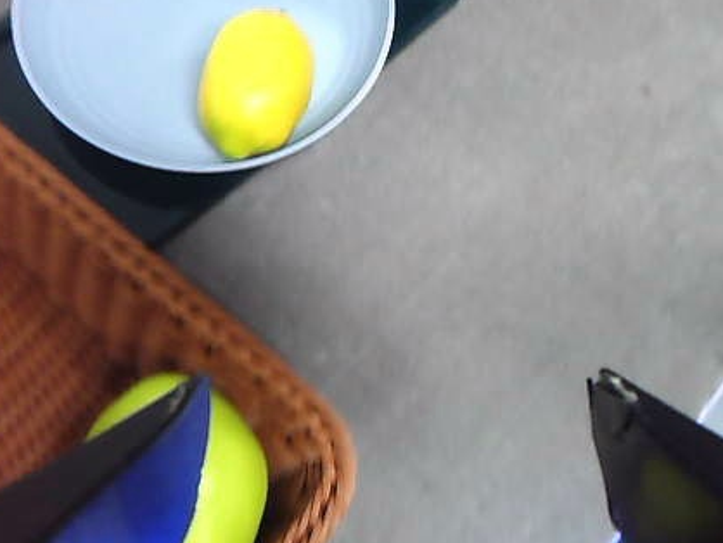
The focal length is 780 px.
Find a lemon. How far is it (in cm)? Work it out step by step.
Pixel: (258, 70)
Edge pixels: (256, 9), (256, 153)
Span in the image = 153 − 9 = 144 px
Real span ≈ 7.4 cm
Depth = focal length × real span ÷ span in the image = 780 × 7.4 ÷ 144 = 40.1 cm
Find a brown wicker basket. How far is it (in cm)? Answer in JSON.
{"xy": [4, 306], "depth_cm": 37.4}
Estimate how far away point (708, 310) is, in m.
0.417
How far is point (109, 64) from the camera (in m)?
0.438
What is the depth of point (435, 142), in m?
0.445
